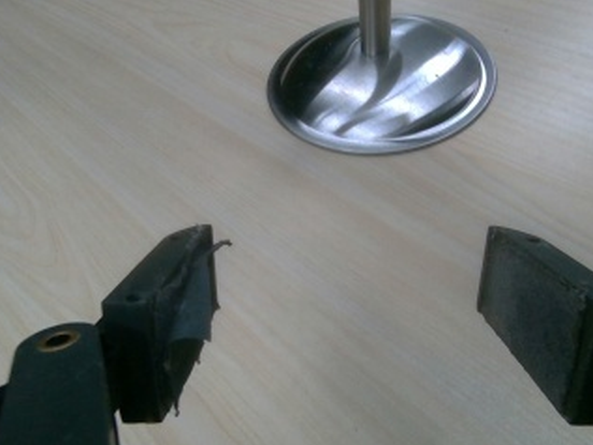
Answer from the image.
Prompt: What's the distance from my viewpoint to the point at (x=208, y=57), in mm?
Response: Approx. 312 mm.

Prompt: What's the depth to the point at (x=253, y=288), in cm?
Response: Approx. 20 cm.

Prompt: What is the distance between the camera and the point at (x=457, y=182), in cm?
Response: Approx. 21 cm.

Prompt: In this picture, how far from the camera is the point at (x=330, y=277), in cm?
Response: Approx. 19 cm.

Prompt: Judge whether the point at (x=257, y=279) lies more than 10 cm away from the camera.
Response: Yep.

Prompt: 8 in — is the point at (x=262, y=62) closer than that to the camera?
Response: Nope.

